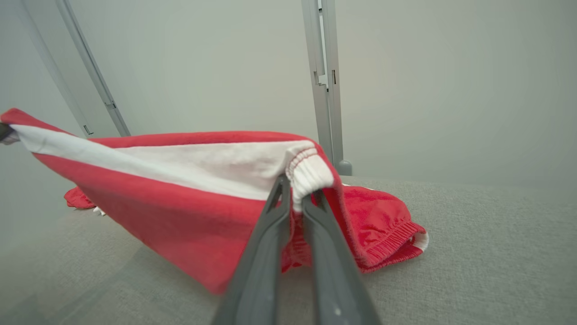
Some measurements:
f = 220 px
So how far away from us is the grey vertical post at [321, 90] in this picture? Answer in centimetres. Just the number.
61.1

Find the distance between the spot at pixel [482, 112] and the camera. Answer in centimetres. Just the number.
47.7

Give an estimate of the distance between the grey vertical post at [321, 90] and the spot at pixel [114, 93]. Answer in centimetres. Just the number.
99.8

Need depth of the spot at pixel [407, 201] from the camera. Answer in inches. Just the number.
11.4

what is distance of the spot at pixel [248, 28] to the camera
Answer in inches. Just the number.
24.0

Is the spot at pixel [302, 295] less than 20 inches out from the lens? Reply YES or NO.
YES

